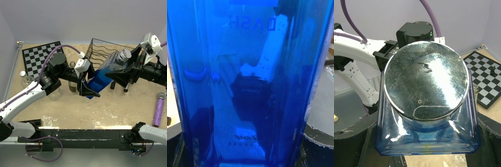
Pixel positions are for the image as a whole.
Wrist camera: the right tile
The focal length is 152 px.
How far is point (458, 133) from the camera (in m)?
0.085
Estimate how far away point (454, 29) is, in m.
0.919
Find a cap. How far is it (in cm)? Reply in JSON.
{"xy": [427, 81], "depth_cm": 8.7}
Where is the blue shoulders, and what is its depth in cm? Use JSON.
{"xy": [424, 139], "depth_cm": 8.3}
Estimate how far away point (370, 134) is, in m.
0.081
